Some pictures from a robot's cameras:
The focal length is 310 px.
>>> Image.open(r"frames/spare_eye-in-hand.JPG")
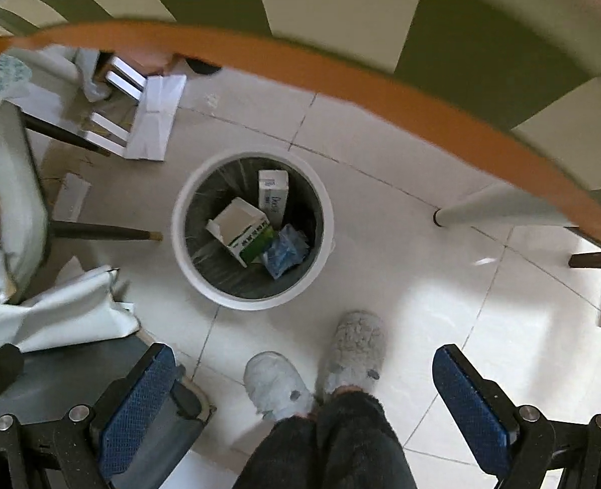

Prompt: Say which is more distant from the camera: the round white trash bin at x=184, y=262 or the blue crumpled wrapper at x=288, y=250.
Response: The blue crumpled wrapper.

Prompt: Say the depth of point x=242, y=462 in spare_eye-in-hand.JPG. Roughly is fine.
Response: 70 cm.

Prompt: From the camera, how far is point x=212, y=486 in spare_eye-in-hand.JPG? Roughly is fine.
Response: 56 cm.

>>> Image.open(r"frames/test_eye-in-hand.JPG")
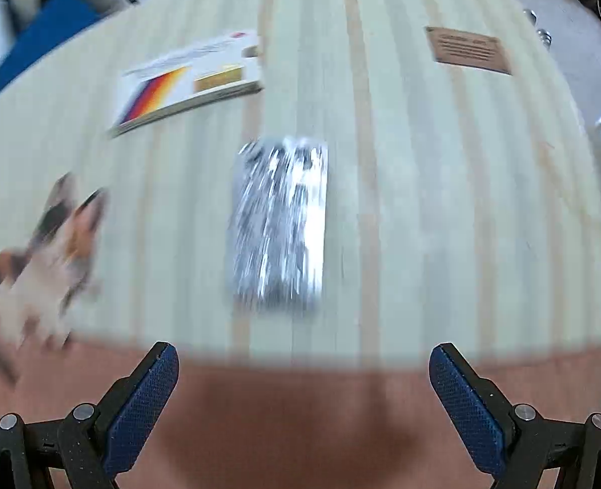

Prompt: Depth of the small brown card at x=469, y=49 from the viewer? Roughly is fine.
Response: 22 cm.

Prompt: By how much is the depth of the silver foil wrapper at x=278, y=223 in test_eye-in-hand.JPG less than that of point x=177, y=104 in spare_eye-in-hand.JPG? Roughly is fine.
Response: 54 cm.

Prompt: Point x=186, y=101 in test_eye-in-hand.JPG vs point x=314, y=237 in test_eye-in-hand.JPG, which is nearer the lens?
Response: Point x=314, y=237 in test_eye-in-hand.JPG.

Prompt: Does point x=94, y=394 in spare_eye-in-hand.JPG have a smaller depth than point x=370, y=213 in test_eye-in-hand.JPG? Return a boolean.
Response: False

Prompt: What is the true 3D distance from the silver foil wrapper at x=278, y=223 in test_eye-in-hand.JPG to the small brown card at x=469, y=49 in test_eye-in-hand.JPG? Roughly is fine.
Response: 24 cm.

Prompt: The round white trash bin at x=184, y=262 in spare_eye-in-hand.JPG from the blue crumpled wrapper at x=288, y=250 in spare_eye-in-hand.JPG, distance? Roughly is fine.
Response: 20 cm.

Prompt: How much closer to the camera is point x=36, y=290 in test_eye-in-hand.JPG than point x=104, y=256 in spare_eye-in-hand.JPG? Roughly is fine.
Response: 51 cm.

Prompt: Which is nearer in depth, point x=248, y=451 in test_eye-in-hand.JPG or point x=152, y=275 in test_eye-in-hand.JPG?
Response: Point x=248, y=451 in test_eye-in-hand.JPG.

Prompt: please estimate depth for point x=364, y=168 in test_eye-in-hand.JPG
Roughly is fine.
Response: 21 cm.

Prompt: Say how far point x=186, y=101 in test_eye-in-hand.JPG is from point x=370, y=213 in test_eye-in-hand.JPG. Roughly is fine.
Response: 18 cm.

